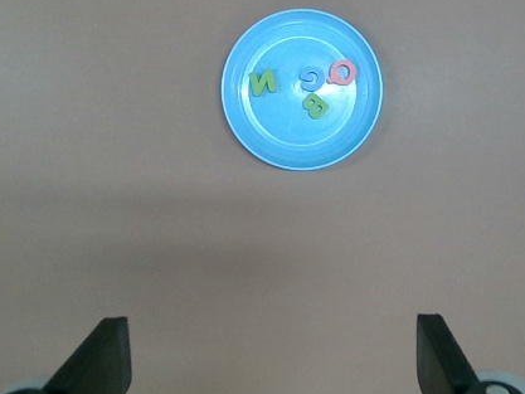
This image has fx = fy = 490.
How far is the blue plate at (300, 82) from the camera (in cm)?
60.6
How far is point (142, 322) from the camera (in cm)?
63.5
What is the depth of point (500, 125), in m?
0.621
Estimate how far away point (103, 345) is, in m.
0.130
